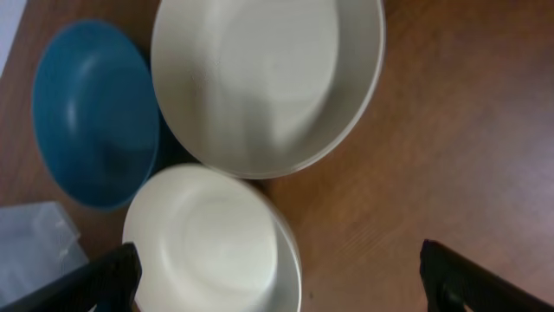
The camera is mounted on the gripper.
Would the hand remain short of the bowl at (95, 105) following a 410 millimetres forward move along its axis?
nope
